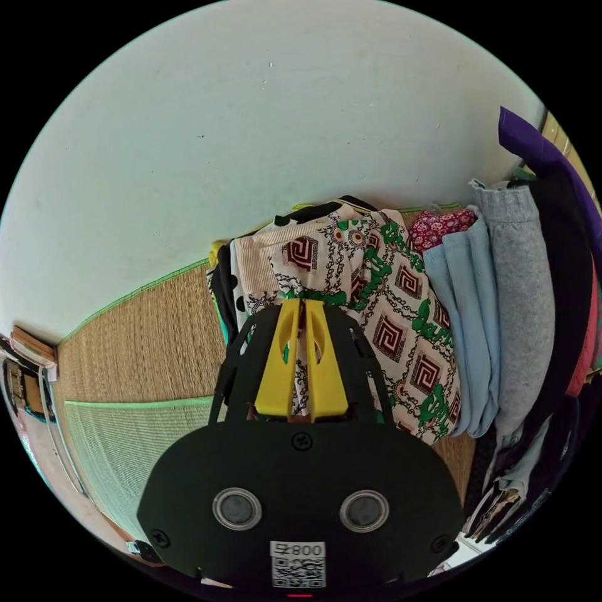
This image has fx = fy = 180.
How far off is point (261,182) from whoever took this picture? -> It's 8.2 inches away.
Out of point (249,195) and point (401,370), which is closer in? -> Point (401,370) is closer to the camera.
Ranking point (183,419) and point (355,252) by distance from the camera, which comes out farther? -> Point (183,419) is the more distant one.
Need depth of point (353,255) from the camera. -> Estimated at 7.3 inches.
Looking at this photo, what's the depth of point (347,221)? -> The depth is 7.6 inches.
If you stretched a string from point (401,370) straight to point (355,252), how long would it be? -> It comes to 5.4 inches.
